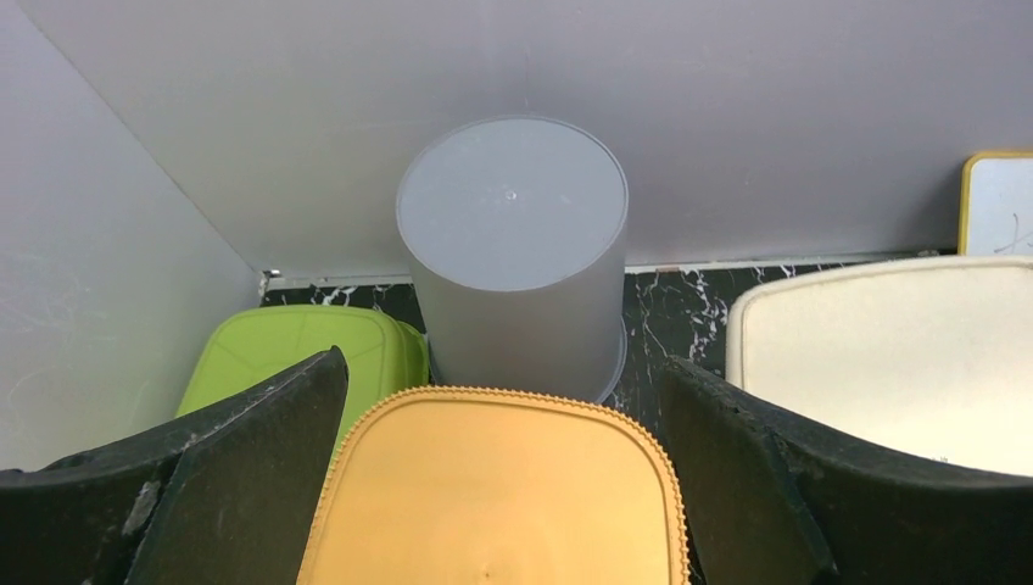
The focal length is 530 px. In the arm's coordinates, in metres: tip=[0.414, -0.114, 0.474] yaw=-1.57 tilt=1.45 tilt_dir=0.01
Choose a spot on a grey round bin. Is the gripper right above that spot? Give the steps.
Grey round bin: pixel (511, 210)
Spot straight below the gripper: (521, 494)
Gap right in the image ≈ -0.007 m
Gap up in the image ≈ 0.227 m
Image right, in the arm's axes = (cos(yaw), sin(yaw)) = (cos(-1.57), sin(-1.57)) = (0.001, -1.000)
Image up, in the arm's axes = (-sin(yaw), cos(yaw)) = (1.000, 0.001)
Move = gap right · image right + gap up · image up = -0.007 · (0.001, -1.000) + 0.227 · (1.000, 0.001) = (0.227, 0.007) m
Target = tip + move = (0.414, -0.114) + (0.227, 0.007) = (0.641, -0.107) m
Distance to move = √(0.227² + 0.007²) = 0.227 m
Lined up (within 0.02 m)? 0.227 ≥ 0.02, so no
